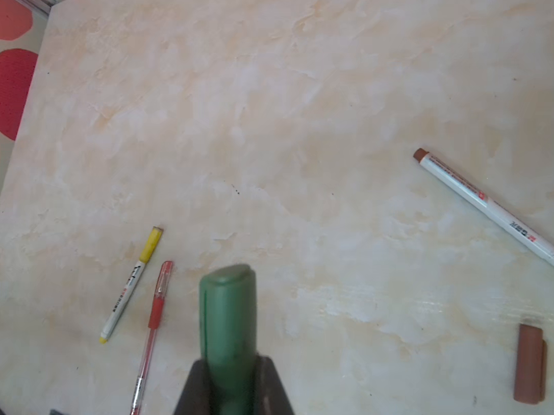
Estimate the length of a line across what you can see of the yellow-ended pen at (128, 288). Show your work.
True size ~ 14.4 cm
Opposite edges: (101, 343), (159, 228)
Size in the image = sqrt((159 - 101)**2 + (343 - 228)**2) = 129 px
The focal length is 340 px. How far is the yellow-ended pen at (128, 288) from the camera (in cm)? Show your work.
Distance = focal length * true size / size in the image = 340 * 14.4 / 129 = 38.0 cm
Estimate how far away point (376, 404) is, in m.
0.249
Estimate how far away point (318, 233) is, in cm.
30.3
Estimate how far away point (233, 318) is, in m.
0.081
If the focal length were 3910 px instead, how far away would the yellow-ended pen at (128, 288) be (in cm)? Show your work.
Distance = focal length * true size / size in the image = 3910 * 14.4 / 129 = 436.5 cm
